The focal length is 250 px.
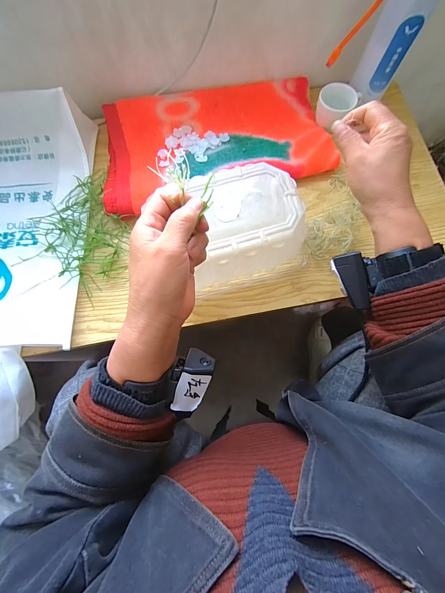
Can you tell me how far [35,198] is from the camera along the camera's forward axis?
409 millimetres

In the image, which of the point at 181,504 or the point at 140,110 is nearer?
the point at 181,504

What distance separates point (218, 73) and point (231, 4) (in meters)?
0.081

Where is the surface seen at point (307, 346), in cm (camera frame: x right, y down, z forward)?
(24.8, 14.4, 73.1)

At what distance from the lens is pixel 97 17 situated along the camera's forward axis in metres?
0.338

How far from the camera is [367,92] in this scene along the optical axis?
0.409 meters

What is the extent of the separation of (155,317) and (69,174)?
35.2 cm

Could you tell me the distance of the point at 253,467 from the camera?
0.238m

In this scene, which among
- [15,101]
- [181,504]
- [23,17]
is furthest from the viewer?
[15,101]

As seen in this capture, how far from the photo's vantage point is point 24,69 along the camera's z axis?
1.228 ft

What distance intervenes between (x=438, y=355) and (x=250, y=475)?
20.6 centimetres

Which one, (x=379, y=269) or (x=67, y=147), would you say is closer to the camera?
(x=379, y=269)

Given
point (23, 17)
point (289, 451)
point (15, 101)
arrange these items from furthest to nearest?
1. point (15, 101)
2. point (23, 17)
3. point (289, 451)

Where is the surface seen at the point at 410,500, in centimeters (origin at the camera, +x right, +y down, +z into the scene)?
(12.3, 13.3, 16.5)

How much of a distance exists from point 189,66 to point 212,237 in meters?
0.309

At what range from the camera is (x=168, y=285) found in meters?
0.197

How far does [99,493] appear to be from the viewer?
0.211 m

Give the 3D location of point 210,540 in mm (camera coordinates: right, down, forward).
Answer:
(-8, 166, 172)

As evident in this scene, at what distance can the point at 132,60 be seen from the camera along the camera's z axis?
39.3 cm

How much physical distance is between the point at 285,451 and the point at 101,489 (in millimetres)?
177

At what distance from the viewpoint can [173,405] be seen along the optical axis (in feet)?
0.828

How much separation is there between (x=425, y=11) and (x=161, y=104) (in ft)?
1.241

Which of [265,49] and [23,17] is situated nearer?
[23,17]
